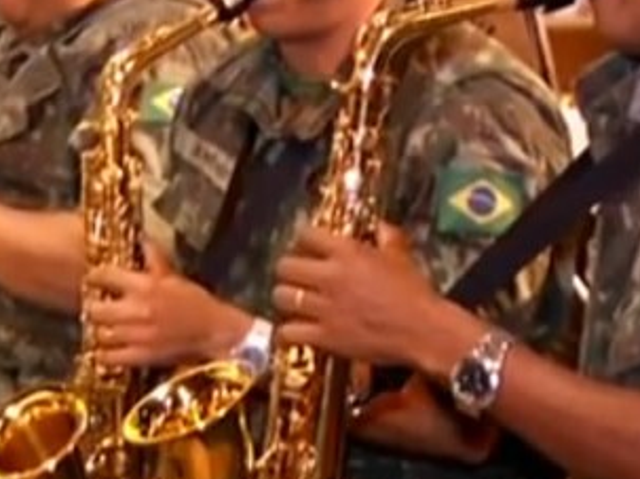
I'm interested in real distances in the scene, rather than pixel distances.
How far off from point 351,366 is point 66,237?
661mm

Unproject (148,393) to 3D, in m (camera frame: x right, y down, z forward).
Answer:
(-0.18, 0.16, 2.53)

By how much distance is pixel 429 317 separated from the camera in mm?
1988

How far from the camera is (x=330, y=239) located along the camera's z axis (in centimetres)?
206

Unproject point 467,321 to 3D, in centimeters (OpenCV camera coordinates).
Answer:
(12, 7, 199)

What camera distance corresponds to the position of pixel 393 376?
7.95 ft

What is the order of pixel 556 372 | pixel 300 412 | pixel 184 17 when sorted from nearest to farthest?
pixel 556 372, pixel 300 412, pixel 184 17

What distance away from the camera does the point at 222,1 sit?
2651mm

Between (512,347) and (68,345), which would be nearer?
(512,347)

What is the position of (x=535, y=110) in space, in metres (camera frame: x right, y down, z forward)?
(0.23, -0.14, 2.49)

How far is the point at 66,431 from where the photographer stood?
8.68ft

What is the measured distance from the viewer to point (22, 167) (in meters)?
3.06

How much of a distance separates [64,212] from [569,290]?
800 mm

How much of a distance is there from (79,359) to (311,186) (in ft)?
1.19

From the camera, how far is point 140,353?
2469 millimetres

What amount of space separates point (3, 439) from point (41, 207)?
1.58 ft

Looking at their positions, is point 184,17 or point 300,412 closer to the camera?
point 300,412

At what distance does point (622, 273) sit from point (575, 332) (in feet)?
1.16

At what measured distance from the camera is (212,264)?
2617mm

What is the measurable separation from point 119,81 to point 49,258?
24cm

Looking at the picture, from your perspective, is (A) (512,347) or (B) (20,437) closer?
(A) (512,347)

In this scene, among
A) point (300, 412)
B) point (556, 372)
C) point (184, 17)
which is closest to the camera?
point (556, 372)

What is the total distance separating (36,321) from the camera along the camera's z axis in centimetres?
305
